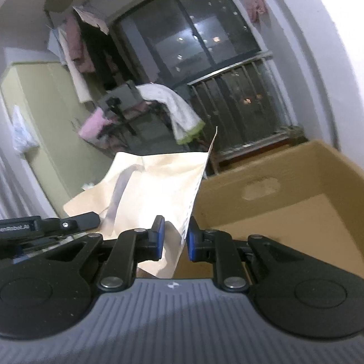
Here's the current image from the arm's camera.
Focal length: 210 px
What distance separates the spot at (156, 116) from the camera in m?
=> About 1.38 metres
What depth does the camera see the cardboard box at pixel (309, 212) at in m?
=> About 0.33 metres
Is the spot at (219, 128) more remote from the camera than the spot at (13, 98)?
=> Yes
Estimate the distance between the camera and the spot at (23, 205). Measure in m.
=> About 0.98 metres
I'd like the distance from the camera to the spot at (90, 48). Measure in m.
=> About 1.36 metres
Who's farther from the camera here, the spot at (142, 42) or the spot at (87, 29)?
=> The spot at (142, 42)
